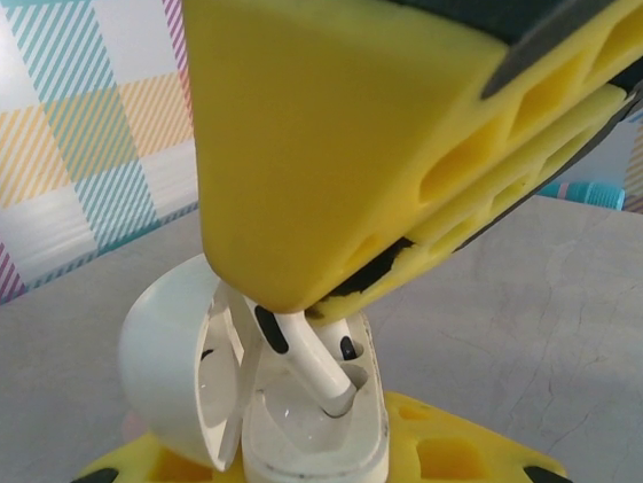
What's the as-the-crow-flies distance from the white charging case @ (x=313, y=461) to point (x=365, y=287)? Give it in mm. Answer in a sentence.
The white charging case @ (x=313, y=461) and point (x=365, y=287) are 26 millimeters apart.
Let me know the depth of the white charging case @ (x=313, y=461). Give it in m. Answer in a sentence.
The white charging case @ (x=313, y=461) has a depth from the camera of 0.054 meters.
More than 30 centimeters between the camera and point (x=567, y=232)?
Yes
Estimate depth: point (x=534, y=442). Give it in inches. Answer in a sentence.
Looking through the camera, point (x=534, y=442) is about 10.5 inches away.
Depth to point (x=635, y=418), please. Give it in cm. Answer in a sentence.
The camera is separated from point (x=635, y=418) by 27.5 centimeters.
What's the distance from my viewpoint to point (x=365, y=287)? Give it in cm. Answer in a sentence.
Seen from the camera, point (x=365, y=287) lies at a depth of 6.9 centimeters.
